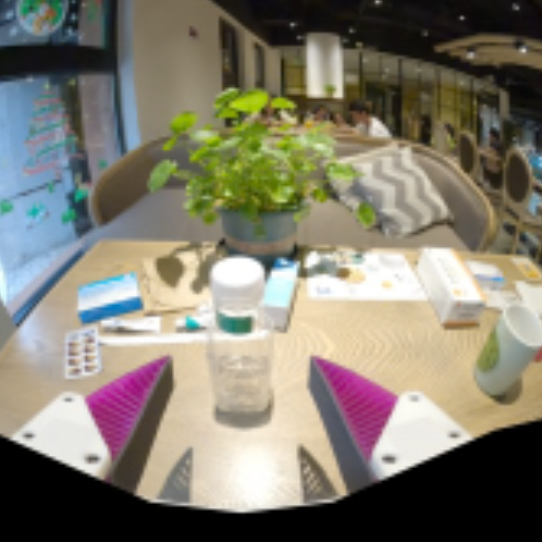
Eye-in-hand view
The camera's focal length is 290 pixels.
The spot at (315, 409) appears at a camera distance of 0.276 meters.
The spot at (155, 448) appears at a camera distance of 0.224 meters.
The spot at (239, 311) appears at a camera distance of 0.206 meters.
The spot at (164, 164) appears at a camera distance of 0.352 meters.
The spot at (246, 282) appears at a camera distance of 0.197 meters.
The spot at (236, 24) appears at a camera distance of 3.060 meters.
